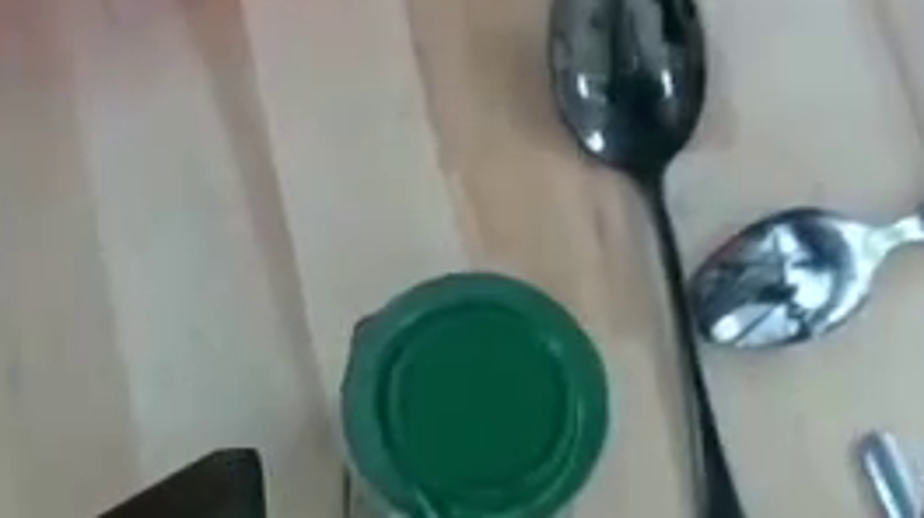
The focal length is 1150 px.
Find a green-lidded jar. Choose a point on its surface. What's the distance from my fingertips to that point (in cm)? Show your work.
Where the fingertips would meet: at (626, 510), depth ≈ 10.9 cm
Green-lidded jar: at (477, 372), depth ≈ 18.6 cm
Ahead = object depth - fingertip depth = 18.6 - 10.9 = 7.7 cm
Right of the fingertips ≈ -1.7 cm
Down from the fingertips ≈ -0.9 cm
Straight-line distance = √(ahead² + right² + down²) = √(7.7² + (-1.7)² + (-0.9)²) = 7.9 cm
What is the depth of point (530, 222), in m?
0.308
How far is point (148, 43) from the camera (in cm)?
30.3
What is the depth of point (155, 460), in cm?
27.8
